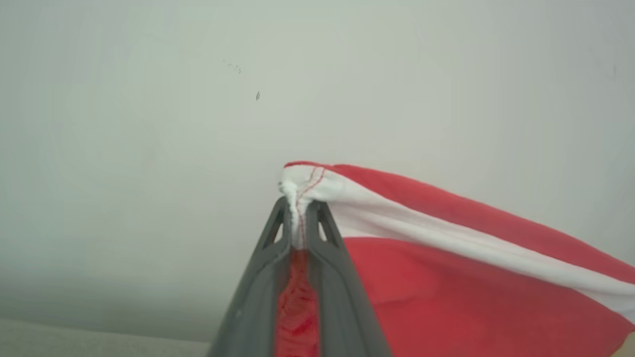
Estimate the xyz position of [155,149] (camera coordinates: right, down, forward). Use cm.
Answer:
(-18.7, -3.4, 32.1)

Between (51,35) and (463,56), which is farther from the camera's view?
(463,56)

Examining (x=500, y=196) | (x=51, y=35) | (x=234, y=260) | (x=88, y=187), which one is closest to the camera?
(x=51, y=35)

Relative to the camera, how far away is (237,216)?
15.30 inches

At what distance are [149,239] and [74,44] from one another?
9.36 inches

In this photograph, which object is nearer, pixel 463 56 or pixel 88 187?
pixel 88 187

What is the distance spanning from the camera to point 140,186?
1.097 feet

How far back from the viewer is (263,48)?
0.309 meters

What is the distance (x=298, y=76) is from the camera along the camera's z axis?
332 mm

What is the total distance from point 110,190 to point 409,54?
39.2 centimetres

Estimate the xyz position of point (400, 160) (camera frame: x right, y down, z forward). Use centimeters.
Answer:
(11.7, -2.5, 42.0)

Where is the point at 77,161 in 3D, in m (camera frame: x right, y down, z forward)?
(-0.271, -0.020, 0.302)

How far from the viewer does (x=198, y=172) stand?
347 millimetres

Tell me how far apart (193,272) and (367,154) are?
1.001ft

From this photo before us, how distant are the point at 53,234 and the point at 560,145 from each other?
76.1 cm

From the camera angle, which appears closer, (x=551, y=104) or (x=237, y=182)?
(x=237, y=182)

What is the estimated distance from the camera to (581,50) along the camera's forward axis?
0.424 meters

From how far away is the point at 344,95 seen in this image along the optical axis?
35.6cm

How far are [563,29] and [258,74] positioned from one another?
406mm

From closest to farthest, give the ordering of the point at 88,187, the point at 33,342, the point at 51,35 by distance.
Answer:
the point at 33,342, the point at 51,35, the point at 88,187

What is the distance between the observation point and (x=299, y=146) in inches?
14.54

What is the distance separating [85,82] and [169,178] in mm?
130

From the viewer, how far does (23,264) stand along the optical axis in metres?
0.333
